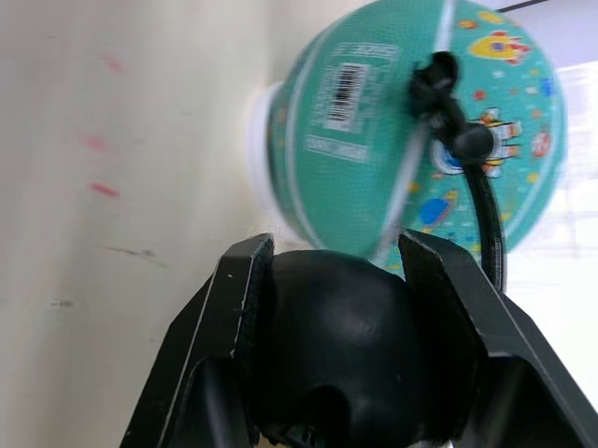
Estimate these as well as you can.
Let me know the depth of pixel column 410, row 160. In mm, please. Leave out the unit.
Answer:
159
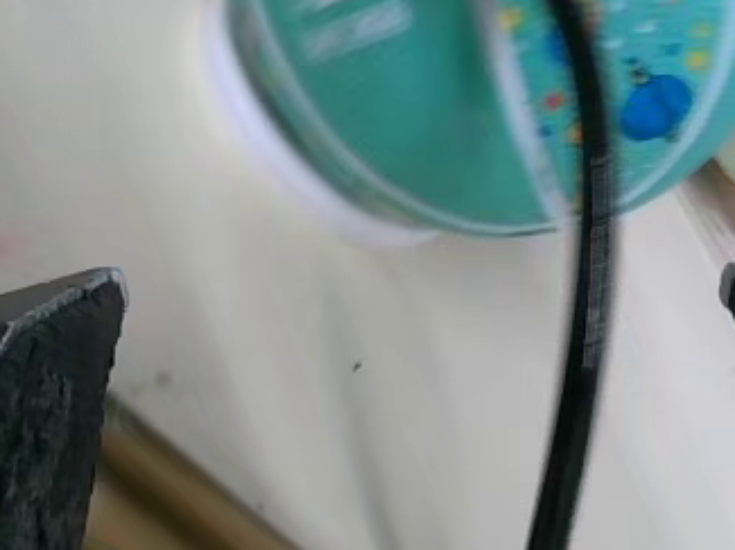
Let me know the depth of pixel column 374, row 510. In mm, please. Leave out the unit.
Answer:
244
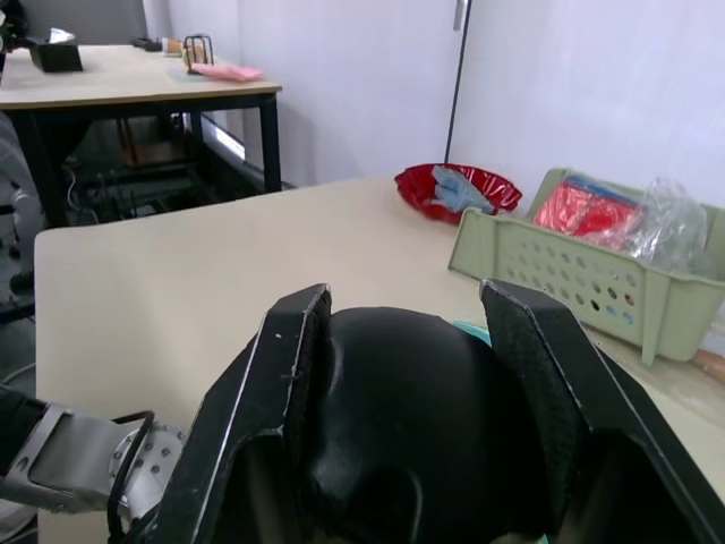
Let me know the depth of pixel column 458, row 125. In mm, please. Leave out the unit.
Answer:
1136
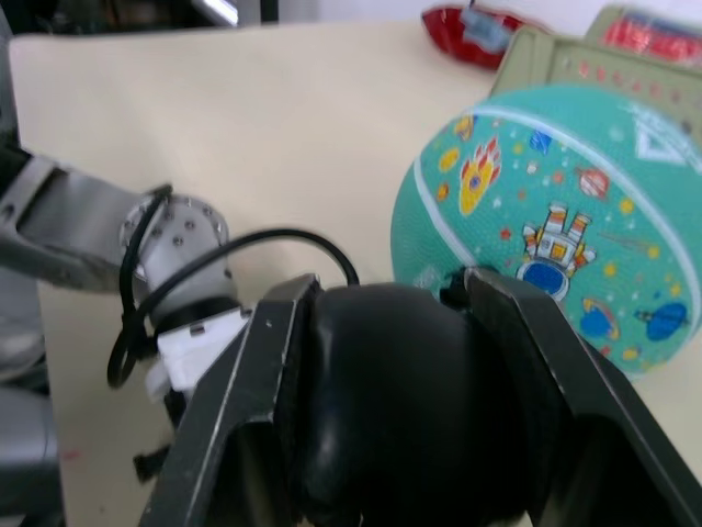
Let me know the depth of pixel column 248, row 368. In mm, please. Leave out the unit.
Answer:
63
